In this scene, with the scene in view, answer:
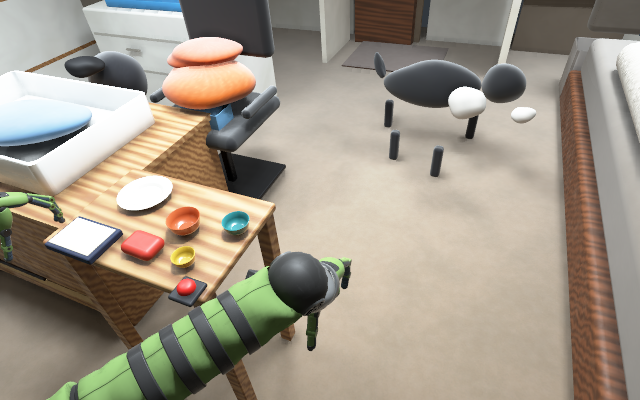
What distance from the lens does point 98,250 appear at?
1.118 meters

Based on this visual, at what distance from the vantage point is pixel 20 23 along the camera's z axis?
296.7 cm

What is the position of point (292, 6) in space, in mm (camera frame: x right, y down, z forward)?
(-331, -2329, 4731)

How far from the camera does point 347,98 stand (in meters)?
3.434

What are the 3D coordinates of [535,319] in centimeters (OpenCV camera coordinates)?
(96.1, 53.3, 175.2)

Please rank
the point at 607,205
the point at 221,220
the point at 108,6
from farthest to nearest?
the point at 108,6, the point at 607,205, the point at 221,220

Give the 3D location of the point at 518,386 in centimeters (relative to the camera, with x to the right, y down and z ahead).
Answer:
(77.9, 73.1, 154.2)

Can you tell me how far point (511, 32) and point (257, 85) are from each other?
213.1 centimetres

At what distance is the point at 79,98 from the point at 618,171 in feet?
8.609

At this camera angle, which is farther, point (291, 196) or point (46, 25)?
point (46, 25)

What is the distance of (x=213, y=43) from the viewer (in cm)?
207.8

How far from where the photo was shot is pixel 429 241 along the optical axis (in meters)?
2.135

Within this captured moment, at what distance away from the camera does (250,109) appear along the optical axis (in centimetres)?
198.6

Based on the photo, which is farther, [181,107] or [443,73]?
[443,73]

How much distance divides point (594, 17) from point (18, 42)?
4.195 metres

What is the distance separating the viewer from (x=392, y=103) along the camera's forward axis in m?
2.893

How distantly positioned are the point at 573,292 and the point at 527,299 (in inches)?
7.43

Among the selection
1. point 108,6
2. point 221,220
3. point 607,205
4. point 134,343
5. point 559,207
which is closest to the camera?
point 221,220

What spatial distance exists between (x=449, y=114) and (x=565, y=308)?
1787 mm

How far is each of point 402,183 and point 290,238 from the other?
0.825 meters

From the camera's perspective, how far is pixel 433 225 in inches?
87.53

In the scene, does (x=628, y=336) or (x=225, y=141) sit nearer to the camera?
(x=628, y=336)

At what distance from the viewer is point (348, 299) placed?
1.888 metres
